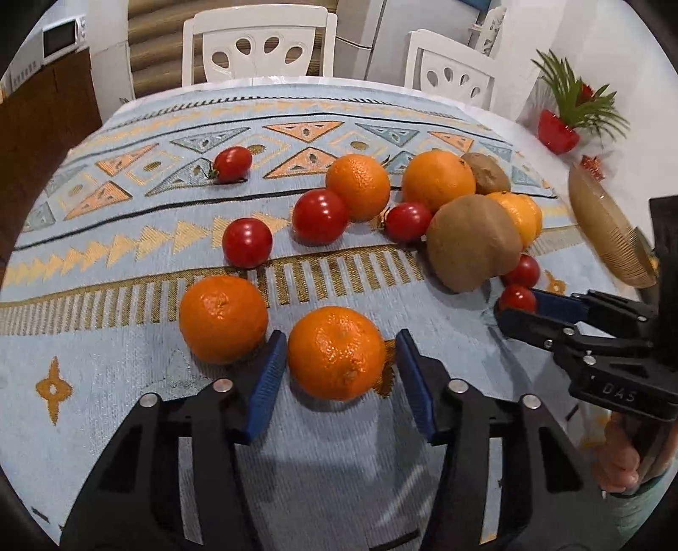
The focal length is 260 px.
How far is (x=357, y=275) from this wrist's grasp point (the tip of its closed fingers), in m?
0.042

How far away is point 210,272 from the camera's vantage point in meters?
0.138

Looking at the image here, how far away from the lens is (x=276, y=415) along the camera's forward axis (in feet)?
0.344

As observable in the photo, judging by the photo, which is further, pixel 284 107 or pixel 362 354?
pixel 284 107

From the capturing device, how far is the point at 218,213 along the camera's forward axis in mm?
163

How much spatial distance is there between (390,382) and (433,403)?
0.181 feet

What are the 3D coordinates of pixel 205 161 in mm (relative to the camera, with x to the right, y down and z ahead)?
(-116, -96, 192)

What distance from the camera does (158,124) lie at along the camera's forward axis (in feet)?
0.724

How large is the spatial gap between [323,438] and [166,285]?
4.62 inches

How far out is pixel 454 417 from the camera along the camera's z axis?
2.55 inches

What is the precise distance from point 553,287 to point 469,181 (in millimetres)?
138

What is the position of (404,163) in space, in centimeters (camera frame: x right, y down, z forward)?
(6.4, -10.6, 23.7)

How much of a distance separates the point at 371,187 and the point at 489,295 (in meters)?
0.113

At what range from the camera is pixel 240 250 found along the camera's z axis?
0.423ft

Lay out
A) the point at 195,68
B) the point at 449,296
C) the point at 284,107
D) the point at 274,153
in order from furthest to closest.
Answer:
the point at 195,68 > the point at 284,107 > the point at 274,153 > the point at 449,296

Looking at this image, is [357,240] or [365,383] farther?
[357,240]

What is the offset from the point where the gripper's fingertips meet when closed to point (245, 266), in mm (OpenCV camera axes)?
(-50, -38, 5)

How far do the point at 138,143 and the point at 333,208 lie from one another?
0.249 metres

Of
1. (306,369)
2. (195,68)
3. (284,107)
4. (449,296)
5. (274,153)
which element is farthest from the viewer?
(195,68)

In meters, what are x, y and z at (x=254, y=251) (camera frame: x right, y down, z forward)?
(-0.044, -0.010, 0.132)

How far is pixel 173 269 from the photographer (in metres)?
0.134

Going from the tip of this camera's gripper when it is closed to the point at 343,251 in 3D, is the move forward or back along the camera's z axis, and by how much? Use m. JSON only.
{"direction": "forward", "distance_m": 0.033}

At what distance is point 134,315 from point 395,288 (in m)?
0.156

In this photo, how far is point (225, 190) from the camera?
0.580 feet

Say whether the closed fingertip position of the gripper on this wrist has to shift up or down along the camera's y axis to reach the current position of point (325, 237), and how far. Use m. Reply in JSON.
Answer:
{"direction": "up", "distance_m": 0.055}

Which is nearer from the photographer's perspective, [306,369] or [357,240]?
[306,369]

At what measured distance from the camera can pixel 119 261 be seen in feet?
0.417
